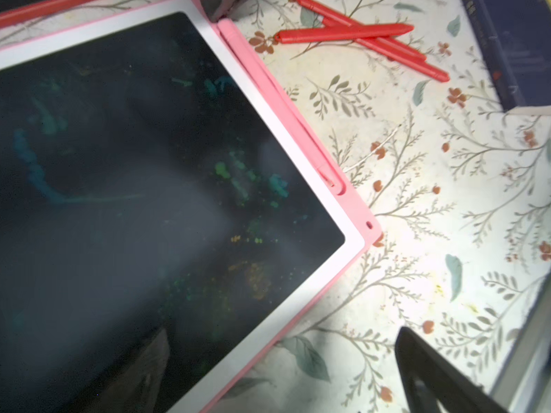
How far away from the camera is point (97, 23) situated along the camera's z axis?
5.17 inches

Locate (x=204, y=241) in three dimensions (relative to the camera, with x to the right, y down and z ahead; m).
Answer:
(-0.035, 0.016, 0.116)

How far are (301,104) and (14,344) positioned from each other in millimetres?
175

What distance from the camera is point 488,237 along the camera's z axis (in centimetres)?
16.3

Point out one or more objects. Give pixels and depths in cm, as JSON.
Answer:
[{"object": "pink stylus", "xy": [276, 102], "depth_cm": 14.6}]

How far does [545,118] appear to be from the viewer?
0.692 ft

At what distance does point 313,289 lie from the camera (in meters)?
0.12

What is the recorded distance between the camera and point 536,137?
20.1 cm

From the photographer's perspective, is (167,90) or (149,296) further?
(167,90)

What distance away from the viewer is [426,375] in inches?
2.94

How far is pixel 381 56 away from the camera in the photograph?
7.15 inches

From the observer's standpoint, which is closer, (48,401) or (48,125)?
(48,401)

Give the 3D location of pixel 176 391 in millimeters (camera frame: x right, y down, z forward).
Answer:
(-42, 74, 100)

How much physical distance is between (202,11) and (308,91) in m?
0.08

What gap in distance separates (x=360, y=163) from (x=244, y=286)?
0.337 feet

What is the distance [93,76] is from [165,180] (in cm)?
6.5

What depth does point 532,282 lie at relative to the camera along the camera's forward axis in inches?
6.40

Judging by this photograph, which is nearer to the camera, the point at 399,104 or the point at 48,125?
the point at 48,125
